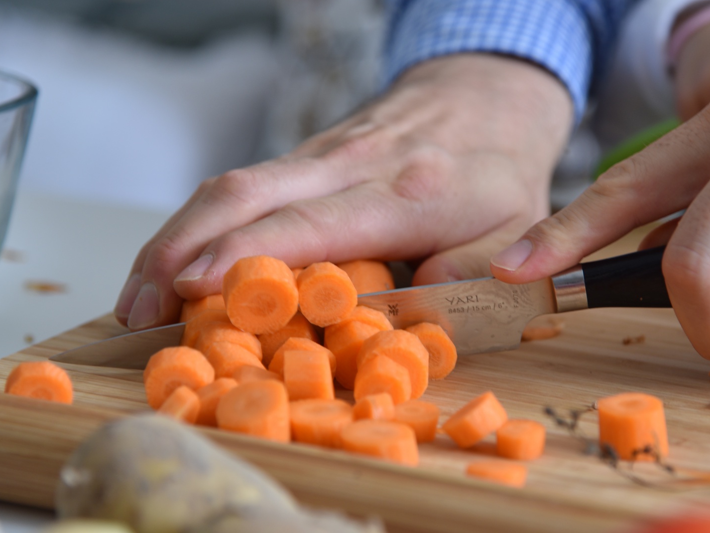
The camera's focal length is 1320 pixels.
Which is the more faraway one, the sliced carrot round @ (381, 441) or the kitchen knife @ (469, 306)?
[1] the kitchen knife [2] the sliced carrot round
1
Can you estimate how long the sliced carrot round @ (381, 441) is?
25 mm
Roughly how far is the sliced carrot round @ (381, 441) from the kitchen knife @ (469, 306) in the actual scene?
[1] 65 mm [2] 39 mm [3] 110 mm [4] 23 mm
3
